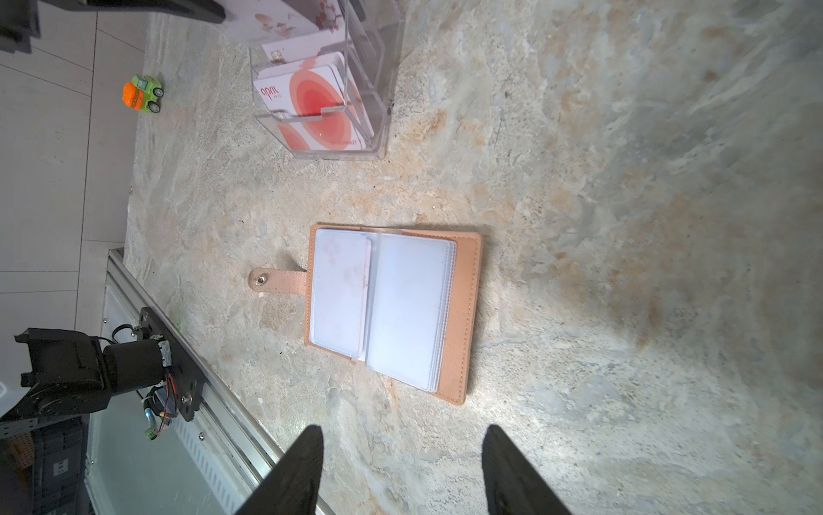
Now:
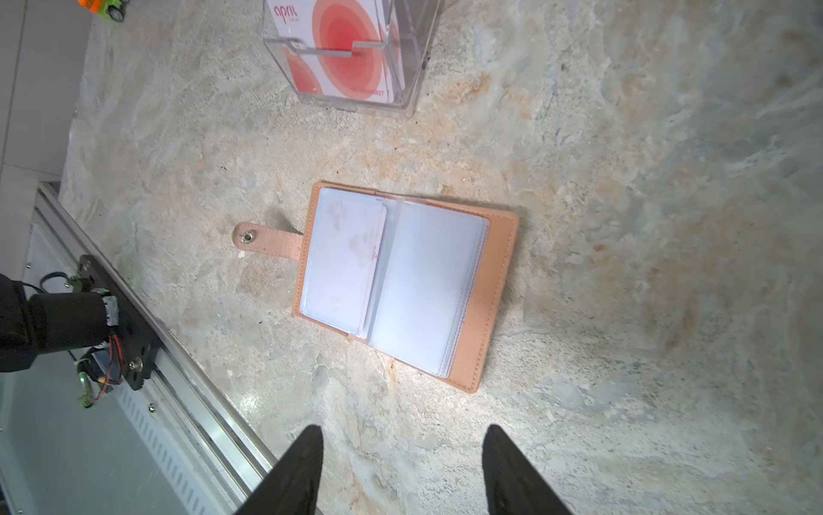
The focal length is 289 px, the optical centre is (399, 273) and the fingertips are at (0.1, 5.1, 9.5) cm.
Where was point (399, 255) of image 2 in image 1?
[384, 282]
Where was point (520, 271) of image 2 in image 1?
[492, 285]
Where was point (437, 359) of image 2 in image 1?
[425, 375]
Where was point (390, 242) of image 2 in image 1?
[375, 271]
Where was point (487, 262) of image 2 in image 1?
[459, 280]
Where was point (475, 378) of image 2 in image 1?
[461, 390]
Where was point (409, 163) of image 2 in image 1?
[386, 198]
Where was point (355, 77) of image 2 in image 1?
[332, 133]
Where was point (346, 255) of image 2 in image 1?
[342, 286]
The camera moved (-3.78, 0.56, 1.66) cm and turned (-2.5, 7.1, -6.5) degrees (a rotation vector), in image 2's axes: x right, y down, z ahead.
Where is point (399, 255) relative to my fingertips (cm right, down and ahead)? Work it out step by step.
In image 1: (384, 282)
Lens distortion: small
With the camera's turn undone = (384, 282) rotated by (2.5, -7.1, 6.5) degrees = (348, 266)
Parallax in x = 348 − 399 = -51 px
Pixels from centre = 348 − 399 = -51 px
Depth = (focal length × move right − pixels from centre × move ahead) / parallax = (289 × (-3.78) − (-51) × 1.66) / (-51) = (-1092.42 − (-84.66)) / (-51) = -1007.76 / (-51) = 19.8 cm
Right of the camera = (x − centre x) × depth / focal length = (399 − 399) × 19.8 / 289 = 0.0 cm
Down from the camera = (y − centre y) × depth / focal length = (255 − 273) × 19.8 / 289 = -1.2 cm
From the fingertips = (right, down, depth) − fingertips = (0.0, -1.2, 19.8) − (0.1, 5.1, 9.5) = (-0.1, -6.3, 10.3) cm
Between the fingers? no
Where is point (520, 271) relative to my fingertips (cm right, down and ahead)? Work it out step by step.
In image 1: (492, 285)
Lens distortion: small
With the camera's turn undone = (492, 285) rotated by (2.5, -7.1, 6.5) degrees = (453, 280)
Parallax in x = 453 − 520 = -67 px
Pixels from centre = 453 − 399 = 54 px
Depth = (focal length × move right − pixels from centre × move ahead) / parallax = (289 × (-3.78) − 54 × 1.66) / (-67) = (-1092.42 − 89.64) / (-67) = -1182.06 / (-67) = 17.6 cm
Right of the camera = (x − centre x) × depth / focal length = (520 − 399) × 17.6 / 289 = 7.4 cm
Down from the camera = (y − centre y) × depth / focal length = (271 − 273) × 17.6 / 289 = -0.1 cm
From the fingertips = (right, down, depth) − fingertips = (7.4, -0.1, 17.6) − (0.1, 5.1, 9.5) = (7.3, -5.2, 8.1) cm
Between the fingers? no
